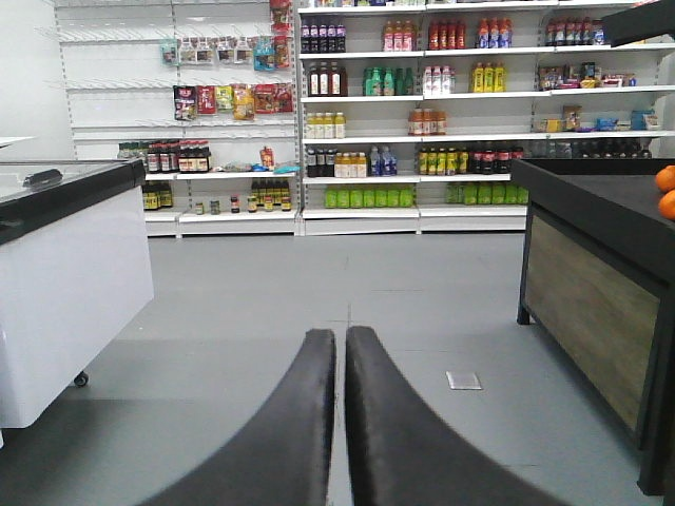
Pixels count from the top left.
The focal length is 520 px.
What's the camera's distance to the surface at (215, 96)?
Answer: Roughly 4.05 m from the viewpoint.
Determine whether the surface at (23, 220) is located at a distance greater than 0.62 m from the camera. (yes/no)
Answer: Yes.
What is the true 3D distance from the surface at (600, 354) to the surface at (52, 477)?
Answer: The distance is about 1.66 m.
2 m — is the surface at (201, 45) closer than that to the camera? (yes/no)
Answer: No.
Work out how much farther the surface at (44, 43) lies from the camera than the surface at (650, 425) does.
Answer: Around 2.50 m, I think.
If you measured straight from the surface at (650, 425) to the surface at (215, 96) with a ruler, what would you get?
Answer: Estimated: 3.57 m.
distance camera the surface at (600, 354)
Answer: 1.63 m.
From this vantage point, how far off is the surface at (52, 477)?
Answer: 1.49 m, roughly.
